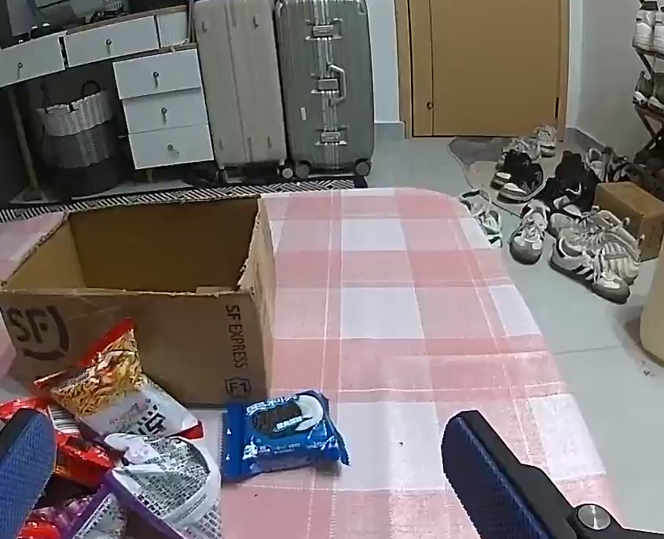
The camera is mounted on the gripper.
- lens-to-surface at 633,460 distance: 3 feet
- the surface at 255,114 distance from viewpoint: 7 feet
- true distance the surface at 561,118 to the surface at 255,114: 8 feet
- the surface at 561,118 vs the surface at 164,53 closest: the surface at 164,53
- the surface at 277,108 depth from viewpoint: 7 feet
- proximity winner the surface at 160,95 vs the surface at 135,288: the surface at 135,288
